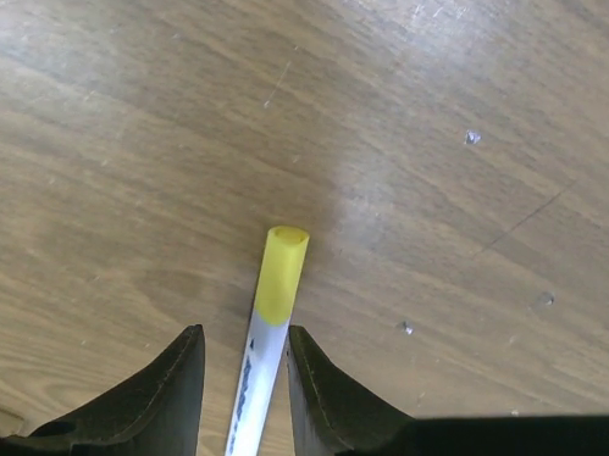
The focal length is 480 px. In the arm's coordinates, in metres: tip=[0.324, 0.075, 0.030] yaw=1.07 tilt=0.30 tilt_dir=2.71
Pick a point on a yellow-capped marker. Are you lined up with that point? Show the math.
Yellow-capped marker: pixel (287, 243)
Going straight down, the gripper lands at: (246, 312)
Error right in the image ≈ 0.013 m
Error up in the image ≈ 0.029 m
Image right, in the arm's axes = (cos(yaw), sin(yaw)) = (cos(1.07), sin(1.07)) = (0.480, 0.877)
Image up, in the arm's axes = (-sin(yaw), cos(yaw)) = (-0.877, 0.480)
Move = error right × image right + error up × image up = 0.013 × (0.480, 0.877) + 0.029 × (-0.877, 0.480) = (-0.019, 0.025) m
New position = tip + move = (0.324, 0.075) + (-0.019, 0.025) = (0.305, 0.100) m
Length of the move = √((-0.019)² + 0.025²) = 0.031 m
Lined up (within 0.02 m)? 0.031 ≥ 0.02, so no
